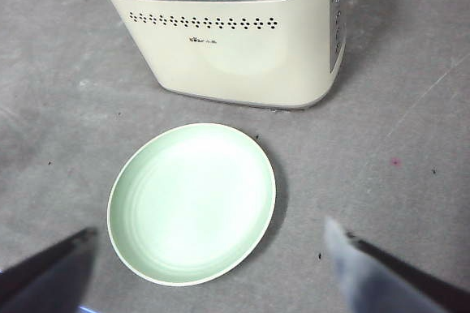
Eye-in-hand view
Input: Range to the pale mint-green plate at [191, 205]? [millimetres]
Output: 434
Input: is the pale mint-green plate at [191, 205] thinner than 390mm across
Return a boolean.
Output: true
